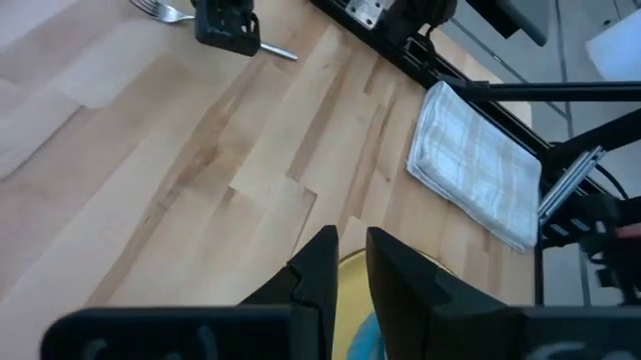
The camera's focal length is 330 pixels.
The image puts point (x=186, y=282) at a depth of 283 mm.
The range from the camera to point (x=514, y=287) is 472 mm.
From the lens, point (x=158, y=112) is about 331 mm away.
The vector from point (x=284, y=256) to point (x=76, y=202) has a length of 188 mm.
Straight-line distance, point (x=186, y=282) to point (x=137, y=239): 56 mm.
